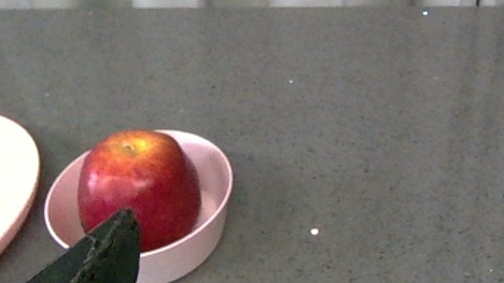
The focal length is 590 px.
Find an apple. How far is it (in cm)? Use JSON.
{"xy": [142, 171], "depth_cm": 35.9}
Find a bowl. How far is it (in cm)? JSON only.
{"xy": [164, 264], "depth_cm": 36.2}
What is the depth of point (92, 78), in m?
0.596
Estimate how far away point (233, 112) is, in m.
0.542
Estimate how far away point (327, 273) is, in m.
0.384
